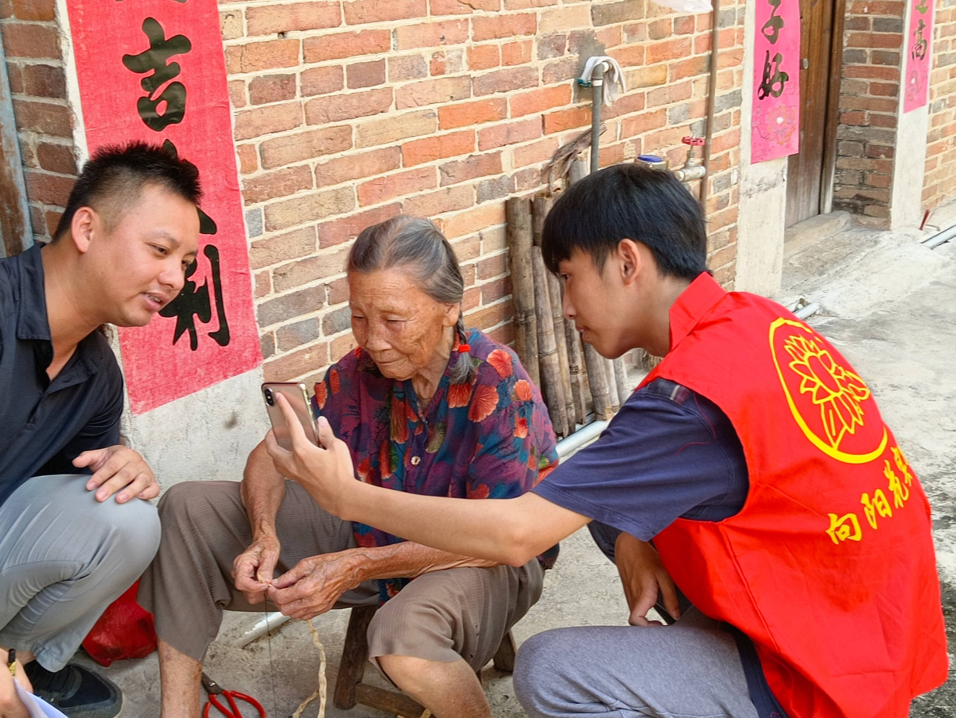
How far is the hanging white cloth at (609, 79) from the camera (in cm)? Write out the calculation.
Endpoints: (586, 60), (625, 92)
Real size ≈ 20.0 cm
Apparent size = √((625 - 586)² + (92 - 60)²) = 50 px
Focal length ≈ 1050 px
Depth = focal length · real size / apparent size = 1050 · 20.0 / 50 = 420.0 cm
